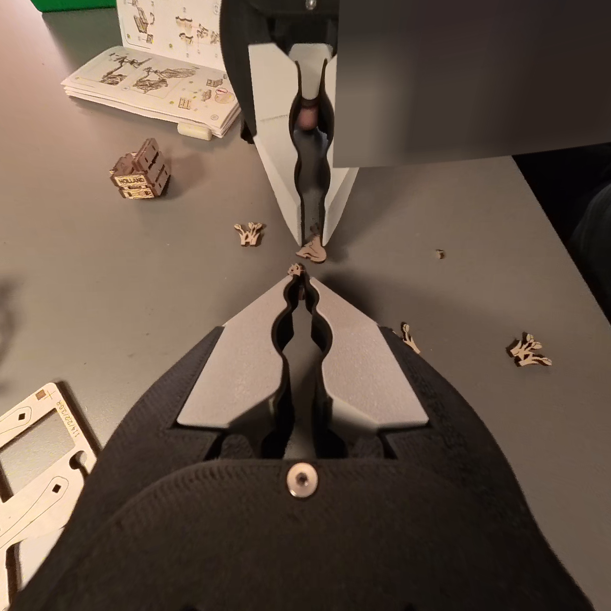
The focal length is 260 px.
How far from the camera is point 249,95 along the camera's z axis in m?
0.135

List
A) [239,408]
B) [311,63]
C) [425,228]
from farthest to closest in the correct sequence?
[425,228] > [311,63] > [239,408]

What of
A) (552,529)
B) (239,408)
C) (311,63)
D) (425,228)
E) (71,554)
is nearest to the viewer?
(71,554)

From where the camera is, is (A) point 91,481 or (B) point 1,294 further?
(B) point 1,294

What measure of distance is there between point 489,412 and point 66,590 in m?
0.173

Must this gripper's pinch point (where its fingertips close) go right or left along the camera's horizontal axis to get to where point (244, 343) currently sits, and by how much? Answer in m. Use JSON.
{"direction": "left", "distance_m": 0.021}

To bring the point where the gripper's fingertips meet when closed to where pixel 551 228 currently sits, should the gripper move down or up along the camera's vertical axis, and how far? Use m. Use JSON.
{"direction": "up", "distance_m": 0.043}

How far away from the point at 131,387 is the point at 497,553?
166 mm

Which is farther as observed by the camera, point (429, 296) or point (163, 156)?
point (163, 156)

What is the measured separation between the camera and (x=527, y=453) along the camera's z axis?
13.4cm

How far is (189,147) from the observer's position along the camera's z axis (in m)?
0.220

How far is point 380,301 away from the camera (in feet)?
0.549

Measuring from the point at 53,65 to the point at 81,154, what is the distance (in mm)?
147

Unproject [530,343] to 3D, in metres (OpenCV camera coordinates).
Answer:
(0.135, 0.023, 0.154)

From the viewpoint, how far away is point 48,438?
13.4 centimetres

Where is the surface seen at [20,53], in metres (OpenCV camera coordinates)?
(-0.301, -0.267, 0.271)

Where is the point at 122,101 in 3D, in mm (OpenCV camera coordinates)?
(-163, -182, 229)

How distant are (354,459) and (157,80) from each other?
339 mm

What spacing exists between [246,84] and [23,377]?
0.668 feet

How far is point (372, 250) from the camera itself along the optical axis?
18.2 cm

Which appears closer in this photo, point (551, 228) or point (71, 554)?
point (71, 554)

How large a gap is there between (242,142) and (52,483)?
10.17 inches

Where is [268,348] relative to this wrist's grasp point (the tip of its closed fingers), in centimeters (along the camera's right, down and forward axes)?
(-1.3, 3.0, -6.6)

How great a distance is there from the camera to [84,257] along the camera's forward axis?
0.581ft

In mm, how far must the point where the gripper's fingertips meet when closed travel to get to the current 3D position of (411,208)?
111

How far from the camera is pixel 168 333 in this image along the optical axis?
0.516ft

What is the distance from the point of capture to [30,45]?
276 mm
